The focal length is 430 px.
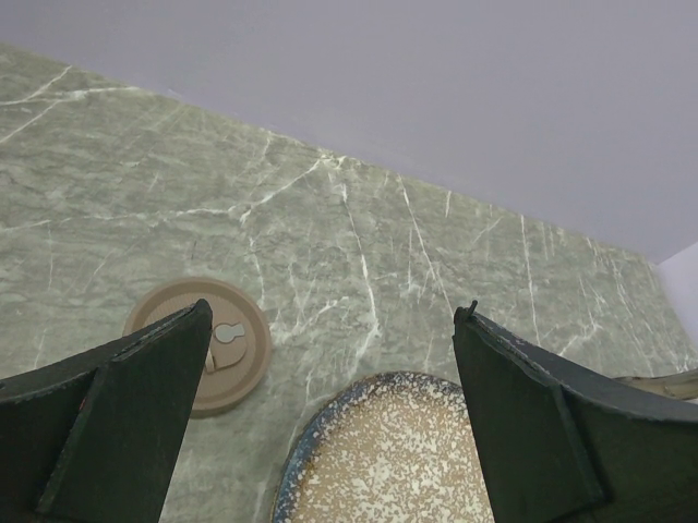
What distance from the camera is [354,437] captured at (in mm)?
362

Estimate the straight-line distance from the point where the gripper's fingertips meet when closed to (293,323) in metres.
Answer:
0.27

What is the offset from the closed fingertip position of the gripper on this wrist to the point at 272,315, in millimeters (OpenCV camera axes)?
(-65, 31, 254)

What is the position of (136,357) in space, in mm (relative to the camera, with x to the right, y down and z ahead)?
(-49, 22, 99)

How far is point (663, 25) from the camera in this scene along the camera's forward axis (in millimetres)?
478

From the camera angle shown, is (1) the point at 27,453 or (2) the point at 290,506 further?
(2) the point at 290,506

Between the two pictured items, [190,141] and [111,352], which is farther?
[190,141]

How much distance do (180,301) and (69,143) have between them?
203mm

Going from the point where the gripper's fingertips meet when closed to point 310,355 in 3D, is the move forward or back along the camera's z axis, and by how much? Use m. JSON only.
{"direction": "forward", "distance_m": 0.248}

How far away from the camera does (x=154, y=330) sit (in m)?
0.12

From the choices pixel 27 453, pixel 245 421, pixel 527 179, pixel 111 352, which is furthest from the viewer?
pixel 527 179

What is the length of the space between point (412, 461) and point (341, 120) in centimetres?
40.8

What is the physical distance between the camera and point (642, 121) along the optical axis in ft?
1.91

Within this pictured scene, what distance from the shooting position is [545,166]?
0.64 meters

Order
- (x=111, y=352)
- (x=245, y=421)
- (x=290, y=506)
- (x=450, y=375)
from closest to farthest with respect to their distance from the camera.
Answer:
(x=111, y=352) → (x=290, y=506) → (x=245, y=421) → (x=450, y=375)

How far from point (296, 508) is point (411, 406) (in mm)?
142

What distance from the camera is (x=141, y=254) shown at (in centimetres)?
37.9

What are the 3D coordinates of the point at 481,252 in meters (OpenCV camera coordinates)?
(0.190, -0.017, 0.604)

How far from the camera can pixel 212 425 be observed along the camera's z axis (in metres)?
0.33

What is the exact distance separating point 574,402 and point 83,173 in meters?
0.45

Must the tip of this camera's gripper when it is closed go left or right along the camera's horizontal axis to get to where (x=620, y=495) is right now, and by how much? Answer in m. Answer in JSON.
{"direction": "right", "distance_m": 0.045}

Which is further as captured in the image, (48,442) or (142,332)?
(142,332)

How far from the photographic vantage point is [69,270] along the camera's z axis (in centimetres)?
34.4

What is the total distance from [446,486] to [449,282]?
9.53 inches

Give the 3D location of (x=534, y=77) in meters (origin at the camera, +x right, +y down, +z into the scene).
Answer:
(0.231, -0.230, 0.522)

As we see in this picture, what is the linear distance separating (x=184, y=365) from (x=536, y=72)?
1.793ft

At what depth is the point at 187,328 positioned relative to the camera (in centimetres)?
12.8
